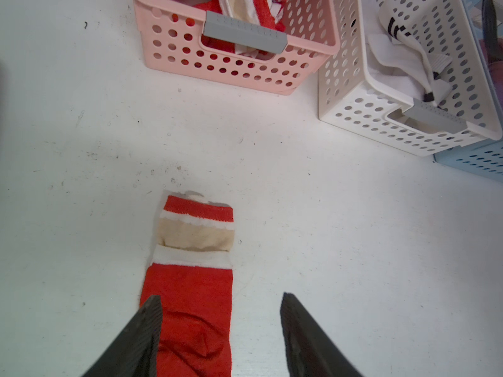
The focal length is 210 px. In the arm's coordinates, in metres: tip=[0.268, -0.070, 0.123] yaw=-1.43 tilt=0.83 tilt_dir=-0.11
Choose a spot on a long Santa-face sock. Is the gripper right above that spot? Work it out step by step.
Long Santa-face sock: pixel (190, 272)
Spot straight below the gripper: (193, 283)
Error right in the image ≈ -0.004 m
Error up in the image ≈ 0.009 m
Image right, in the arm's axes = (cos(yaw), sin(yaw)) = (cos(-1.43), sin(-1.43)) = (0.140, -0.990)
Image up, in the arm's axes = (-sin(yaw), cos(yaw)) = (0.990, 0.140)
Move = error right * image right + error up * image up = -0.004 * (0.140, -0.990) + 0.009 * (0.990, 0.140) = (0.008, 0.005) m
Target = tip + move = (0.268, -0.070) + (0.008, 0.005) = (0.276, -0.065) m
Distance to move = sqrt(0.008^2 + 0.005^2) = 0.009 m
Lined up (within 0.02 m)? 0.009 < 0.02, so yes
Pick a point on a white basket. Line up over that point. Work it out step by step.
White basket: pixel (357, 102)
Spot straight below the gripper: (193, 283)
Error right in the image ≈ 0.181 m
Error up in the image ≈ 0.184 m
Image right, in the arm's axes = (cos(yaw), sin(yaw)) = (cos(-1.43), sin(-1.43)) = (0.140, -0.990)
Image up, in the arm's axes = (-sin(yaw), cos(yaw)) = (0.990, 0.140)
Move = error right * image right + error up * image up = 0.181 * (0.140, -0.990) + 0.184 * (0.990, 0.140) = (0.207, -0.153) m
Target = tip + move = (0.268, -0.070) + (0.207, -0.153) = (0.475, -0.223) m
Distance to move = sqrt(0.207^2 + (-0.153)^2) = 0.257 m
Lined up to begin with (within 0.02 m)? 0.257 >= 0.02, so no
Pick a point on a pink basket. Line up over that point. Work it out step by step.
Pink basket: pixel (168, 21)
Spot straight below the gripper: (193, 283)
Error right in the image ≈ -0.039 m
Error up in the image ≈ 0.210 m
Image right, in the arm's axes = (cos(yaw), sin(yaw)) = (cos(-1.43), sin(-1.43)) = (0.140, -0.990)
Image up, in the arm's axes = (-sin(yaw), cos(yaw)) = (0.990, 0.140)
Move = error right * image right + error up * image up = -0.039 * (0.140, -0.990) + 0.210 * (0.990, 0.140) = (0.202, 0.068) m
Target = tip + move = (0.268, -0.070) + (0.202, 0.068) = (0.470, -0.002) m
Distance to move = sqrt(0.202^2 + 0.068^2) = 0.213 m
Lined up to begin with (within 0.02 m)? 0.213 >= 0.02, so no
